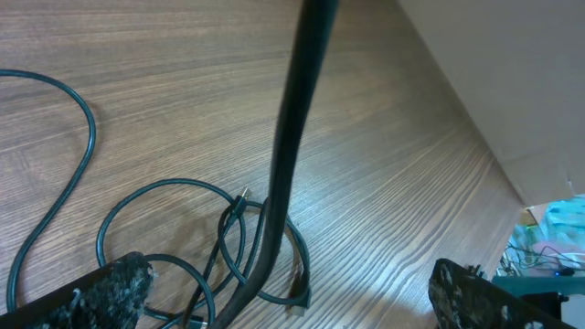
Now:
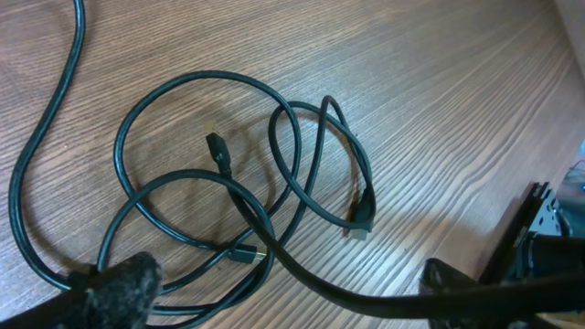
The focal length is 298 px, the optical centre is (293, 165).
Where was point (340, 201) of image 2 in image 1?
[282, 280]
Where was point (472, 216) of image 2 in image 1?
[409, 296]
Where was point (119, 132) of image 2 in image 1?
[104, 222]
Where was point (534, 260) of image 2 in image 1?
out of view
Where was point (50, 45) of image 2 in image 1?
[66, 159]
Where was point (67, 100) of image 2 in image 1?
[70, 198]
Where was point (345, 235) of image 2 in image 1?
[286, 310]
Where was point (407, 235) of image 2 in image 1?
[346, 312]
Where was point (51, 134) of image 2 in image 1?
[53, 223]
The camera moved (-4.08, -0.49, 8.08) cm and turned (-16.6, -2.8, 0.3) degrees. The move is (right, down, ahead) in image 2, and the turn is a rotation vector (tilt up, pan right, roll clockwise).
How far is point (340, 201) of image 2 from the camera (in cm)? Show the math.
Same point in image 1: (282, 280)
Lens distortion: small
Corrected for the turn = (282, 280) rotated by (16.6, 2.8, -0.3) degrees = (297, 188)
Shift in x = 297 - 340 = -43 px
Pixels from centre = 297 - 293 = 4 px
Depth = (focal length * move right - pixels from centre * move ahead) / shift = (298 * (-4.08) - 4 * 8.08) / (-43) = (-1215.84 - 32.32) / (-43) = -1248.16 / (-43) = 29.0 cm
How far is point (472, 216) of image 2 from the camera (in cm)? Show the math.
Same point in image 1: (409, 296)
Lens distortion: small
Corrected for the turn = (409, 296) rotated by (16.6, 2.8, -0.3) degrees = (417, 203)
Shift in x = 417 - 472 = -55 px
Pixels from centre = 417 - 293 = 124 px
Depth = (focal length * move right - pixels from centre * move ahead) / shift = (298 * (-4.08) - 124 * 8.08) / (-55) = (-1215.84 - 1001.92) / (-55) = -2217.76 / (-55) = 40.3 cm
